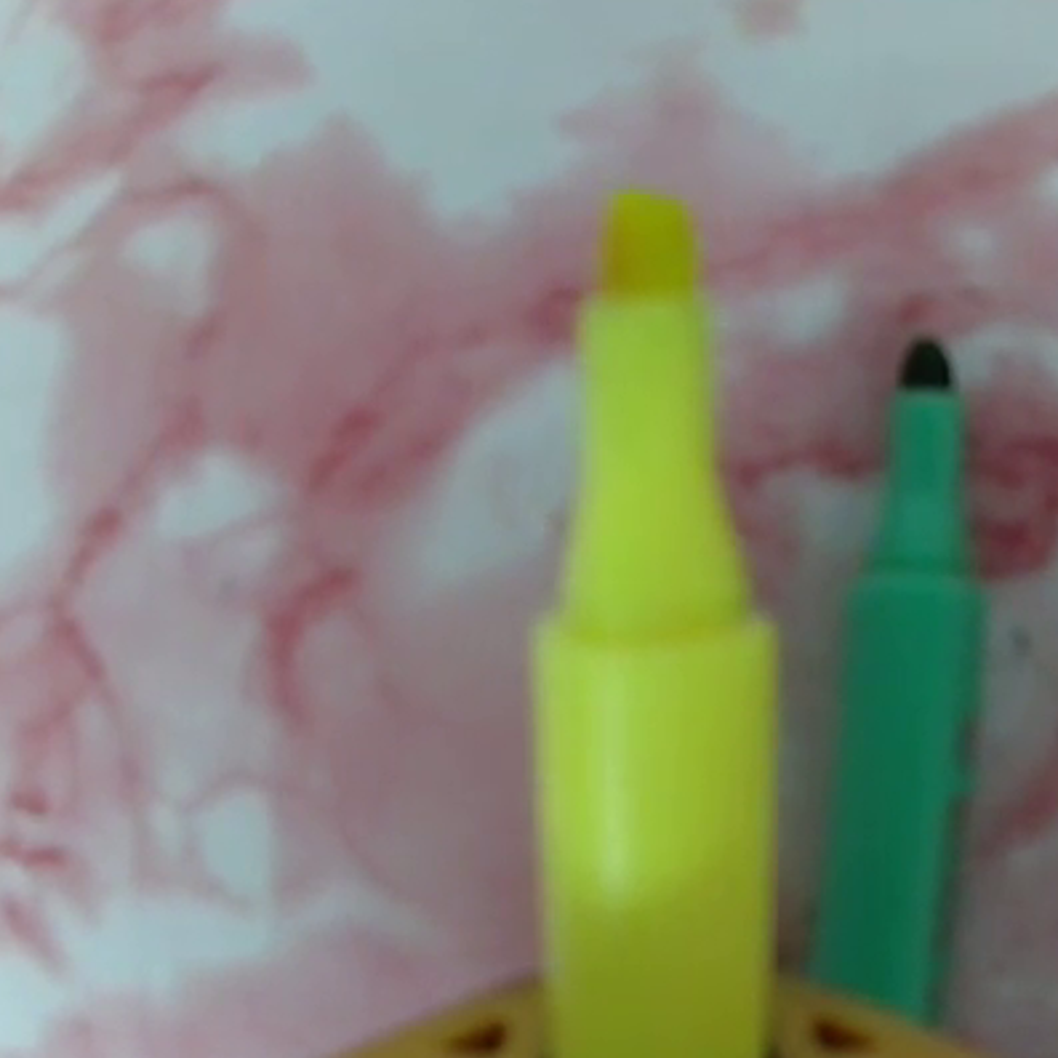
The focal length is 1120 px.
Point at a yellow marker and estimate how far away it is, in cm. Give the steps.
Pixel: (651, 651)
Endpoints: (539, 770), (774, 770)
Size in pixels = 774 - 539 = 235 px
True size ≈ 1.5 cm
Distance = focal length × true size / size in pixels = 1120 × 1.5 / 235 = 7.1 cm
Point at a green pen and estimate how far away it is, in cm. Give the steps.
Pixel: (910, 678)
Endpoints: (843, 672), (975, 686)
Size in pixels = √((975 - 843)² + (686 - 672)²) = 133 px
True size ≈ 1.4 cm
Distance = focal length × true size / size in pixels = 1120 × 1.4 / 133 = 11.8 cm
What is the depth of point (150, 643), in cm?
12.7
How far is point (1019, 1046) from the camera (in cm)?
10.9
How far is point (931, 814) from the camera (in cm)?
10.4
